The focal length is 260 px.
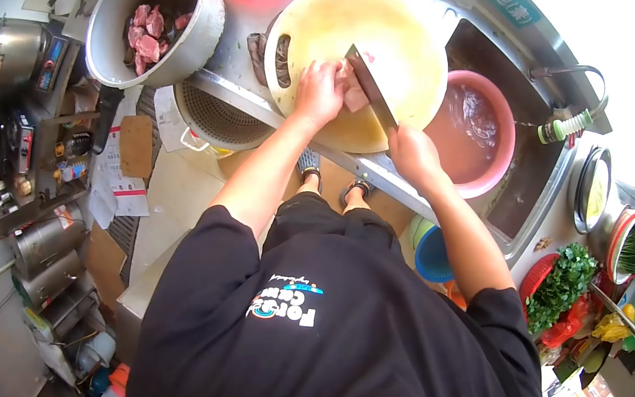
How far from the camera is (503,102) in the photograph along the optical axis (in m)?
0.57

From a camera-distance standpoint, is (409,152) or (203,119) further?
(203,119)

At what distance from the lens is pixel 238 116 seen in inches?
26.04

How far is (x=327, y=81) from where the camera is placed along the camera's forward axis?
1.281 feet

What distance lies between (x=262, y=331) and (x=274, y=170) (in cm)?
22.9

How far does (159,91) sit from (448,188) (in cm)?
145.1

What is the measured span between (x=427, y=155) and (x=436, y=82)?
214 millimetres

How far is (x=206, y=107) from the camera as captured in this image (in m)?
0.62

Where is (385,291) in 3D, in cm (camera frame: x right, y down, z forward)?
(7.4, 10.3, 26.4)

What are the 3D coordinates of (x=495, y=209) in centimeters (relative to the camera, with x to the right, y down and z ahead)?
(59.8, 3.9, 71.6)

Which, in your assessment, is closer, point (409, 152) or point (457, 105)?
point (409, 152)

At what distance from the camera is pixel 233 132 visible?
62.7 cm

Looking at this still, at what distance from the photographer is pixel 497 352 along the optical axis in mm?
188

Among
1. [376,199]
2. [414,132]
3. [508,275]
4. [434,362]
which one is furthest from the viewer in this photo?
[376,199]

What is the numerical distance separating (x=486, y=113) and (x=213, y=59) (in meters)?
0.73

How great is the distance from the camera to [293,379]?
0.15 metres

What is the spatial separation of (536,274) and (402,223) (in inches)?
31.33

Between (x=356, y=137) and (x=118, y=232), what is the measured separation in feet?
5.70

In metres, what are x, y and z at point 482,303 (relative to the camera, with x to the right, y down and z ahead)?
(0.224, 0.144, 0.278)

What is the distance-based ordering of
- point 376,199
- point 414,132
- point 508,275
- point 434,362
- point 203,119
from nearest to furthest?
point 434,362
point 508,275
point 414,132
point 203,119
point 376,199

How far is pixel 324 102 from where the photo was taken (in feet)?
1.28

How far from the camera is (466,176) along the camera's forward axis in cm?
67.0
